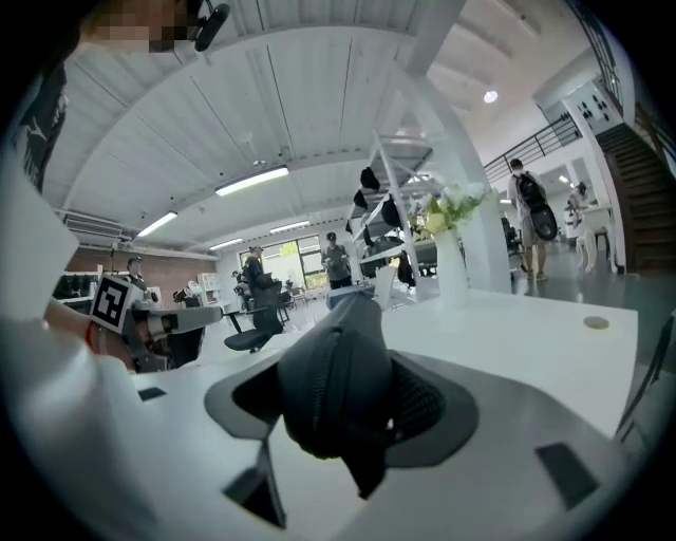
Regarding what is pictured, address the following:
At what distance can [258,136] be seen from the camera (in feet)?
5.240

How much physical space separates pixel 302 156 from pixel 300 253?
2722 mm

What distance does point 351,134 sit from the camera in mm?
1983

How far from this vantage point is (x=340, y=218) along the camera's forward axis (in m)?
4.557

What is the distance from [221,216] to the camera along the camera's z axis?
128.36 inches

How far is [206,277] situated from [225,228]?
6.536ft

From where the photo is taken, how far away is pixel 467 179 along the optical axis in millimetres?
806

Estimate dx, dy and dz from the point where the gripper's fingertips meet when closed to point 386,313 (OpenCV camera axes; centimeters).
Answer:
(17.0, 9.9, 44.7)

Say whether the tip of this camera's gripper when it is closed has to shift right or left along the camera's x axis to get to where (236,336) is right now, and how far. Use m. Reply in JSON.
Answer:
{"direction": "left", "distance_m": 1.173}

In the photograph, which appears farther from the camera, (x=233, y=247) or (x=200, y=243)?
(x=233, y=247)

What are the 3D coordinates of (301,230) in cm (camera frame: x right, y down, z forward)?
(-115.2, -118.3, 451.9)

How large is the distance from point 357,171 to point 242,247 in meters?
4.096

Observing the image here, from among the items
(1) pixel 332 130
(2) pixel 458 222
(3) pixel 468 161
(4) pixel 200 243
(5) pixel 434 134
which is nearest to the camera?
(2) pixel 458 222

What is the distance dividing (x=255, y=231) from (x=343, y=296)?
385.5 cm

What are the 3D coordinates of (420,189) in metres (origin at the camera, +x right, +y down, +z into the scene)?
(0.633, -0.645, 1.103)

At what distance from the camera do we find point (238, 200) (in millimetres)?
2909

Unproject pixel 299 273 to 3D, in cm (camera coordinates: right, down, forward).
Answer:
(-121.3, 5.8, 457.7)

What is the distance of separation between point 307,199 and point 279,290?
2.795 m

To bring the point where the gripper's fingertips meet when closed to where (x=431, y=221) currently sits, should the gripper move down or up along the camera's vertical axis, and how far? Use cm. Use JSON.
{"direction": "up", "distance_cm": 19.6}

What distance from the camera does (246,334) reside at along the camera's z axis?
5.127 feet

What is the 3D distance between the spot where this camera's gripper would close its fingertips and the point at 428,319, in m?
0.403

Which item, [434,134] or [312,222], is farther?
[312,222]

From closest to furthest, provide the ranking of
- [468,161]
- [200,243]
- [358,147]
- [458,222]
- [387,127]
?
[458,222]
[468,161]
[387,127]
[358,147]
[200,243]

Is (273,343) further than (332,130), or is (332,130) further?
(332,130)

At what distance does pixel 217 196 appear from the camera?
7.463ft

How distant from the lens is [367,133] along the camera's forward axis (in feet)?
6.539

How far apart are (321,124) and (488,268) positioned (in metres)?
2.472
